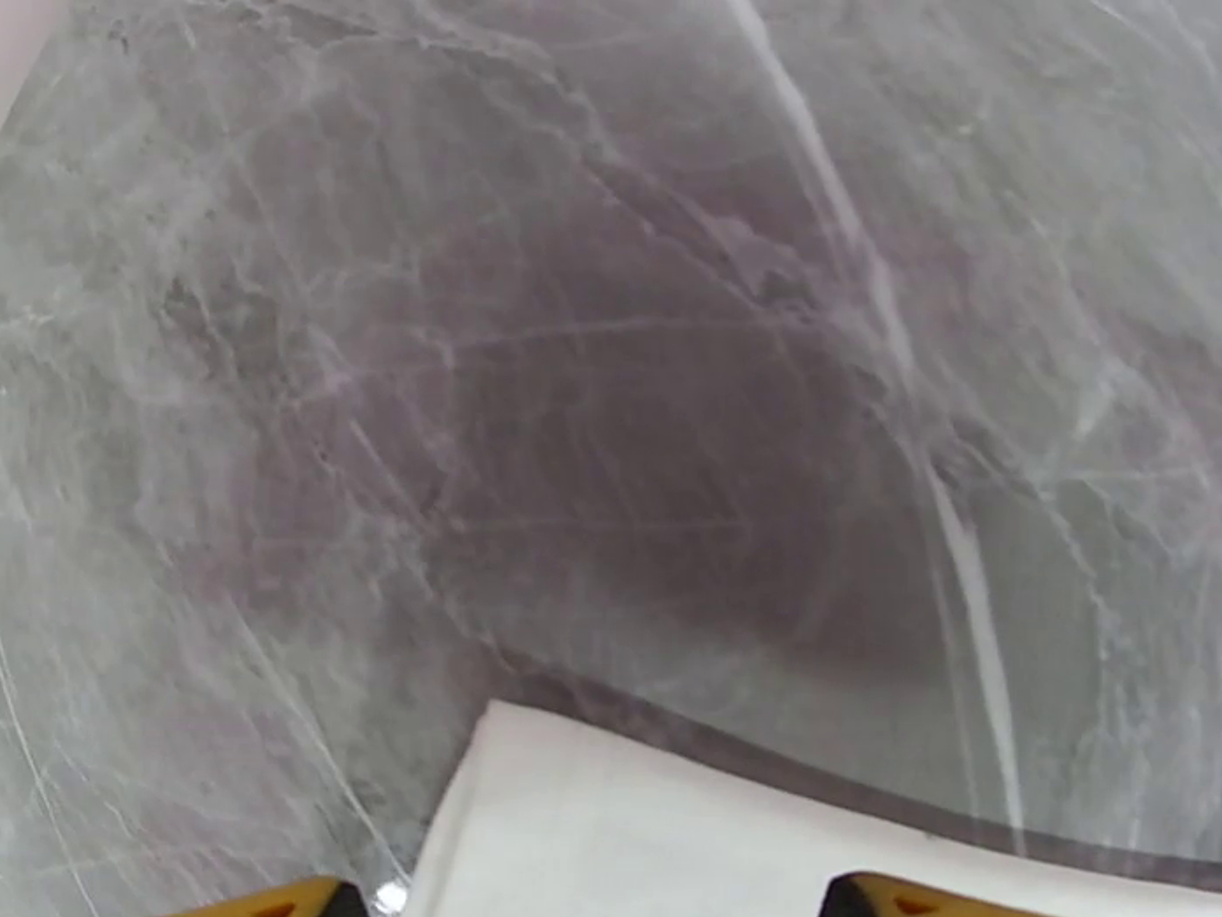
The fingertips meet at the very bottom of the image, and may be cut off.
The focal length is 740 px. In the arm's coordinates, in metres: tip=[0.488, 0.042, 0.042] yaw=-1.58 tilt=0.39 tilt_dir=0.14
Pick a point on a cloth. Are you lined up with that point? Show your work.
Cloth: pixel (613, 907)
Spot straight below the gripper: (620, 809)
Offset right in the picture ≈ -0.001 m
Offset up in the picture ≈ -0.021 m
Picture right, in the arm's axes = (cos(yaw), sin(yaw)) = (cos(-1.58), sin(-1.58)) = (-0.009, -1.000)
Picture up, in the arm's axes = (-sin(yaw), cos(yaw)) = (1.000, -0.009)
Move = offset right · picture right + offset up · picture up = -0.001 · (-0.009, -1.000) + (-0.021) · (1.000, -0.009) = (-0.021, 0.001) m
Target = tip + move = (0.488, 0.042) + (-0.021, 0.001) = (0.467, 0.043) m
Distance to move = √((-0.021)² + 0.001²) = 0.021 m
Lined up (within 0.02 m)? 0.021 ≥ 0.02, so no
